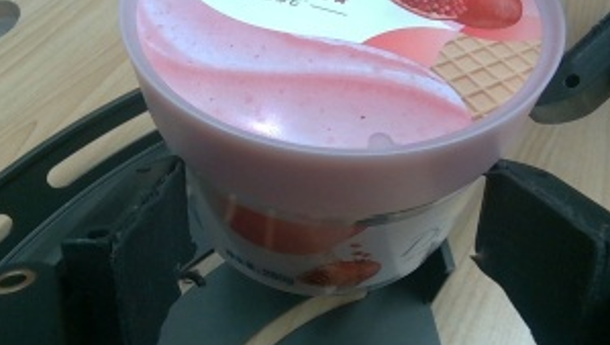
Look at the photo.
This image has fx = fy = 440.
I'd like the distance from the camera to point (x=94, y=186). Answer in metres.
Depth: 0.201 metres.
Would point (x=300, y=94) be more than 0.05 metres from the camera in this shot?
yes
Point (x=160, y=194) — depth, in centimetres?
It's 8.0 centimetres away.
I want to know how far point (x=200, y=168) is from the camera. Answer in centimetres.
8.3 centimetres or so.
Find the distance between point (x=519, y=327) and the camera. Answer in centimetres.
I'd say 17.0 centimetres.
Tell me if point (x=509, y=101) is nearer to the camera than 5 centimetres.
no
